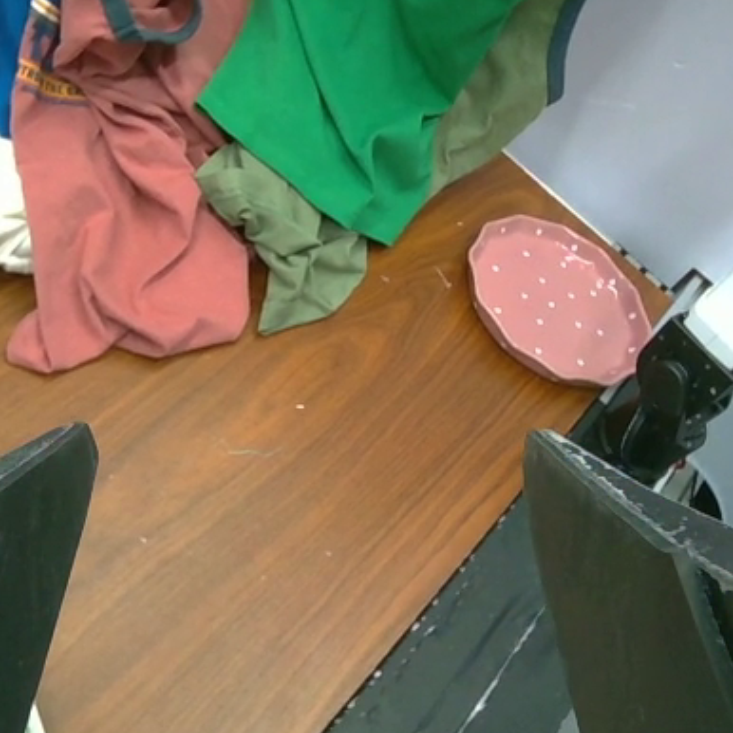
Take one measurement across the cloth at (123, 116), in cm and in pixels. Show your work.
Physical size ~ 14.1 cm
Endpoints: (14, 116), (204, 116)
Size in pixels = 204 - 14 = 190 px
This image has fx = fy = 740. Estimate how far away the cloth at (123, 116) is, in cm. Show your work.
Distance from the camera = focal length * physical size / size in pixels = 740 * 14.1 / 190 = 54.9 cm
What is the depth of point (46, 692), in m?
0.395
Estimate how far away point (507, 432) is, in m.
0.613
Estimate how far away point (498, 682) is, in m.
0.481
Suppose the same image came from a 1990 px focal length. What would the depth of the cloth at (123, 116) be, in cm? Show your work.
Distance from the camera = focal length * physical size / size in pixels = 1990 * 14.1 / 190 = 147.7 cm
